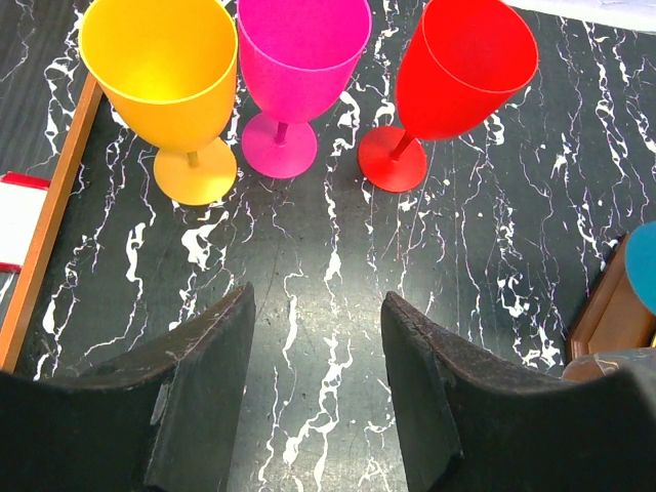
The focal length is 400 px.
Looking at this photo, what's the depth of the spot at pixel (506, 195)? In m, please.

0.432 meters

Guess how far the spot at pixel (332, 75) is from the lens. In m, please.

0.243 meters

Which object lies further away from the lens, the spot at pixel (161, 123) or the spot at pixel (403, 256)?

The spot at pixel (403, 256)

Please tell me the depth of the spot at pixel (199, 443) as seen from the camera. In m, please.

0.086 meters

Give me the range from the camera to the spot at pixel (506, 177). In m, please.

0.437 meters

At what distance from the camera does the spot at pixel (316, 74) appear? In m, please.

0.236 meters

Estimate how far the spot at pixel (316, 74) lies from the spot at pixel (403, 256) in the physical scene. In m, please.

0.209 meters

